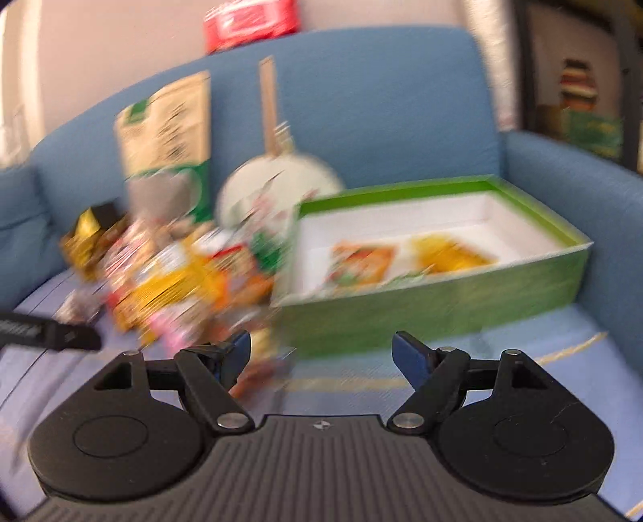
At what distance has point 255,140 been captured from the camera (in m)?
0.41

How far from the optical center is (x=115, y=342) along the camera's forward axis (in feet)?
0.88

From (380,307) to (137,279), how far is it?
9.81 inches

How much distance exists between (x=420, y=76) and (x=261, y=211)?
311mm

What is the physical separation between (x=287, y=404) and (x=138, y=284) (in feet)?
0.65

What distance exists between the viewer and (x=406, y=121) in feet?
1.23

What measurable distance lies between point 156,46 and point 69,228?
44.2cm

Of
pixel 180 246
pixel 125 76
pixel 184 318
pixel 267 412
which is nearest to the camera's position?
pixel 267 412

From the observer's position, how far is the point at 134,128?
0.38 metres

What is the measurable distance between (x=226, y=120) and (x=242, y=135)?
40mm

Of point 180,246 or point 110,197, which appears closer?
point 180,246

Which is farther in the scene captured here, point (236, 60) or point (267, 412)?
point (236, 60)

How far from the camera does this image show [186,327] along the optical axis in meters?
0.23

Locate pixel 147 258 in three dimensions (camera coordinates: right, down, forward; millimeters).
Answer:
(-234, -6, 344)

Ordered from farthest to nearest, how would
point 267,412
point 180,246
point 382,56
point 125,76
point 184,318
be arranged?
1. point 125,76
2. point 382,56
3. point 180,246
4. point 184,318
5. point 267,412

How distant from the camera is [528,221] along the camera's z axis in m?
0.28

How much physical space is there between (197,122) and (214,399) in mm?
420

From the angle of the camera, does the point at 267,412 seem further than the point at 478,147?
No

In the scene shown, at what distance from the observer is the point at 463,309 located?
211 mm

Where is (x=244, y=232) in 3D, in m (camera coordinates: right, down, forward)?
(-0.124, -0.047, 0.447)

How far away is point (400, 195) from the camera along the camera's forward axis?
14.83 inches

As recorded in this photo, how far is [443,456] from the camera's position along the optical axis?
1.73 inches

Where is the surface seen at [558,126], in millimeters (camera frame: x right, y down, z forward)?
(391, -229, 347)
